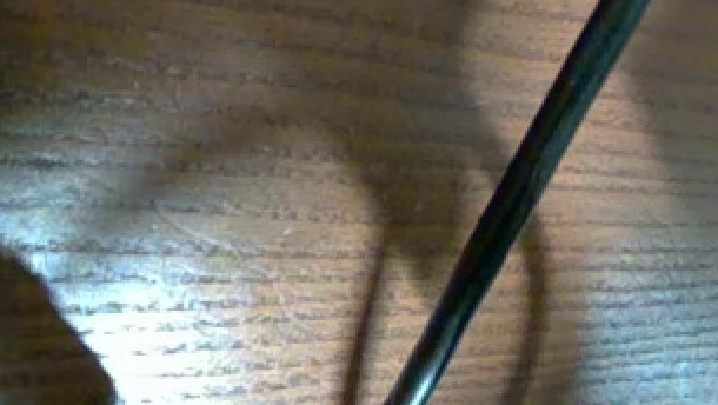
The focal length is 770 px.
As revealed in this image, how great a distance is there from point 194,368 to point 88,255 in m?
0.023

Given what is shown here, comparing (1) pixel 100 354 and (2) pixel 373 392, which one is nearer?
(1) pixel 100 354

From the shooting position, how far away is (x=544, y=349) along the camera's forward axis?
0.132 m

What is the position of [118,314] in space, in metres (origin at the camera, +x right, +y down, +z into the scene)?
(-0.029, 0.013, 0.090)

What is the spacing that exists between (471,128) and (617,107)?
2.6cm

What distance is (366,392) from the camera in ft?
0.381

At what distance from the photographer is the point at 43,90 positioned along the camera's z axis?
7.5cm

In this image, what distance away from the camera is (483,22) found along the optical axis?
0.096 meters

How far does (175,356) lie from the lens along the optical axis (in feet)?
0.317

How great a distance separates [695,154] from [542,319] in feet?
0.119

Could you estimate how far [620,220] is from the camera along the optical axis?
0.125 metres

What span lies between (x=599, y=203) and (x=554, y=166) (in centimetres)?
1.5

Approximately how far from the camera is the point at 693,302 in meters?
0.146

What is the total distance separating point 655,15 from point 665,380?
0.079 meters

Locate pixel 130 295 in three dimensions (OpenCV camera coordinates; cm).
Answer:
(-2.7, 1.1, 9.0)

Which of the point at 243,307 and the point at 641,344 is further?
the point at 641,344

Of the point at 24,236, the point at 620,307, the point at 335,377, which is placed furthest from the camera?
the point at 620,307

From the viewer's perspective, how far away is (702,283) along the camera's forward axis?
144 millimetres

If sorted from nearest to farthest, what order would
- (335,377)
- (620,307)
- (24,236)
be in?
(24,236) < (335,377) < (620,307)

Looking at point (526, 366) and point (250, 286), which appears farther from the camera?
point (526, 366)

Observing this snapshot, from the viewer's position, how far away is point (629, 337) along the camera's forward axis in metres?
0.142

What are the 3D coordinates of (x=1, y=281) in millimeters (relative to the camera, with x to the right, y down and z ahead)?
(-39, 9, 81)

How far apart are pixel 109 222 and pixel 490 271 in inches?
2.21
